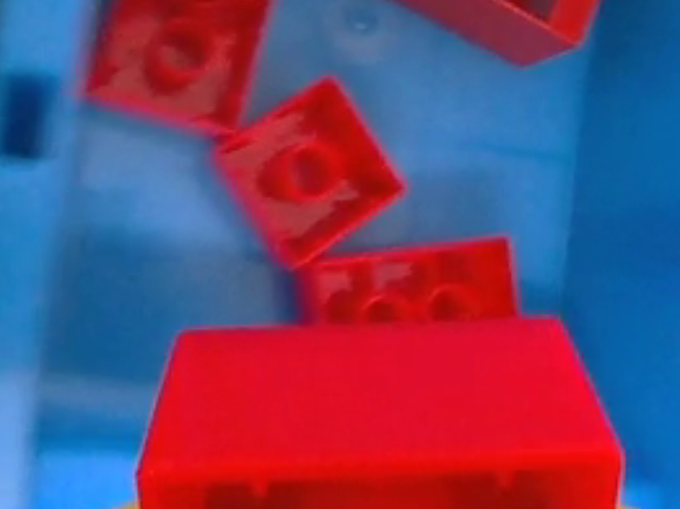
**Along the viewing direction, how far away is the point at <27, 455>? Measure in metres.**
0.153 m

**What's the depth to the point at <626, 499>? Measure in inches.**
8.4 in

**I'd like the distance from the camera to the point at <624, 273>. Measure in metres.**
0.241 m

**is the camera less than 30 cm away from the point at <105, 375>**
yes

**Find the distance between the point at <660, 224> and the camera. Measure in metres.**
0.229 m

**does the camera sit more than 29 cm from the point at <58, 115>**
no

